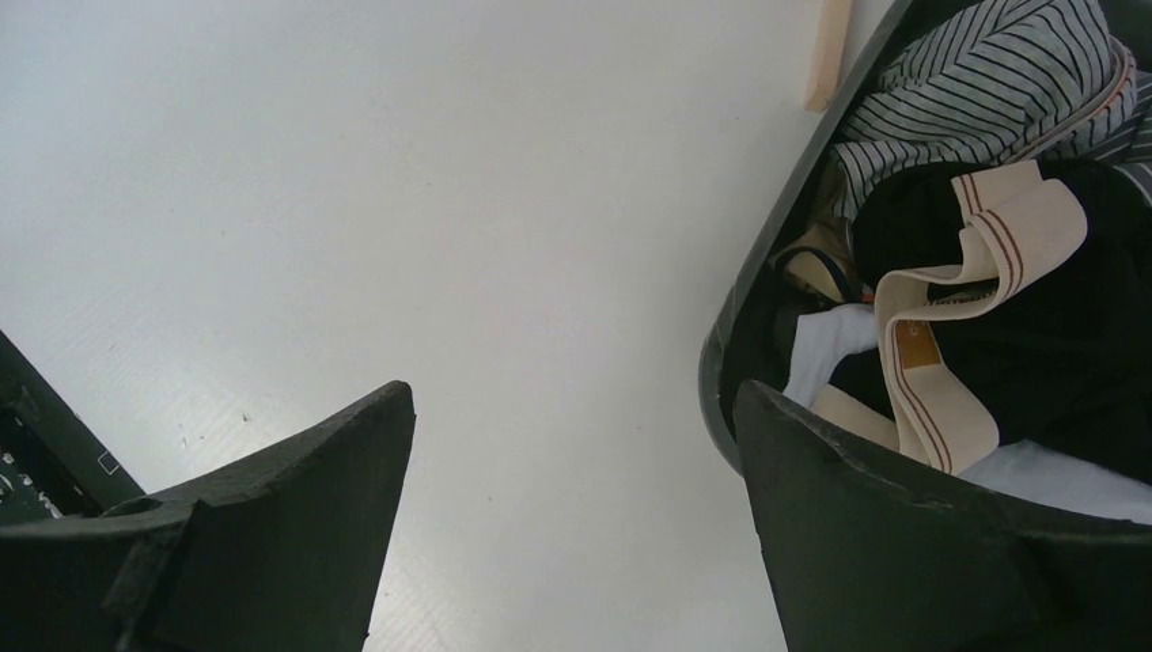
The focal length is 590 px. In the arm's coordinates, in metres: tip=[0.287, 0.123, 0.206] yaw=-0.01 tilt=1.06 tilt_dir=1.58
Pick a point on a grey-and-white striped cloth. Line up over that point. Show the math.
Grey-and-white striped cloth: at (1010, 87)
Spot straight below the gripper: (588, 412)
Offset right in the picture ~ 0.204 m
Offset up in the picture ~ 0.149 m
Picture right, in the arm's axes = (cos(yaw), sin(yaw)) = (cos(-0.01), sin(-0.01)) = (1.000, -0.010)
Picture up, in the arm's axes = (-sin(yaw), cos(yaw)) = (0.010, 1.000)
Move = offset right * picture right + offset up * picture up = 0.204 * (1.000, -0.010) + 0.149 * (0.010, 1.000) = (0.205, 0.147) m
Goal = tip + move = (0.287, 0.123) + (0.205, 0.147) = (0.492, 0.270) m
Distance to move = sqrt(0.205**2 + 0.147**2) = 0.252 m
Lined up to begin with (within 0.02 m)? 0.252 >= 0.02, so no
